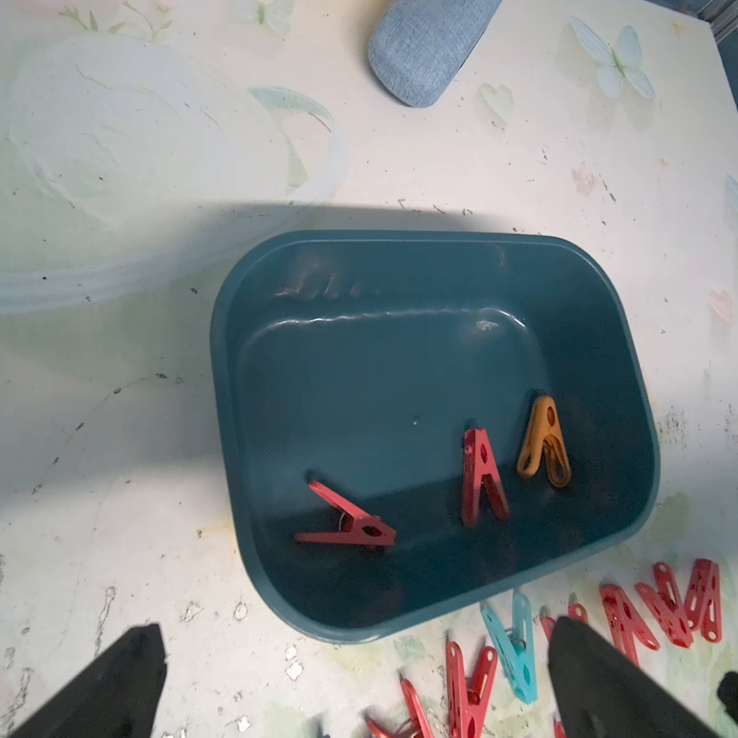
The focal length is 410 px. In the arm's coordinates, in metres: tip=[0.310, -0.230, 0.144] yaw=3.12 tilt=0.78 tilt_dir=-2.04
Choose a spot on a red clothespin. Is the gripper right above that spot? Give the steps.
Red clothespin: at (362, 529)
Where the gripper would land: (255, 551)
Error right in the image ≈ 0.054 m
Error up in the image ≈ 0.010 m
Image right, in the arm's axes = (cos(yaw), sin(yaw)) = (cos(3.12), sin(3.12)) = (-1.000, 0.022)
Image up, in the arm's axes = (-sin(yaw), cos(yaw)) = (-0.022, -1.000)
Move = error right × image right + error up × image up = 0.054 × (-1.000, 0.022) + 0.010 × (-0.022, -1.000) = (-0.054, -0.009) m
New position = tip + move = (0.310, -0.230) + (-0.054, -0.009) = (0.256, -0.239) m
Length of the move = √((-0.054)² + (-0.009)²) = 0.055 m
Lined up (within 0.02 m)? 0.055 ≥ 0.02, so no
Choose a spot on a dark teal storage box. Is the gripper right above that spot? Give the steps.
Dark teal storage box: at (390, 339)
Where the gripper would land: (255, 551)
Error right in the image ≈ 0.077 m
Error up in the image ≈ 0.116 m
Image right, in the arm's axes = (cos(yaw), sin(yaw)) = (cos(3.12), sin(3.12)) = (-1.000, 0.022)
Image up, in the arm's axes = (-sin(yaw), cos(yaw)) = (-0.022, -1.000)
Move = error right × image right + error up × image up = 0.077 × (-1.000, 0.022) + 0.116 × (-0.022, -1.000) = (-0.080, -0.114) m
New position = tip + move = (0.310, -0.230) + (-0.080, -0.114) = (0.230, -0.344) m
Length of the move = √((-0.080)² + (-0.114)²) = 0.139 m
Lined up (within 0.02 m)? 0.139 ≥ 0.02, so no
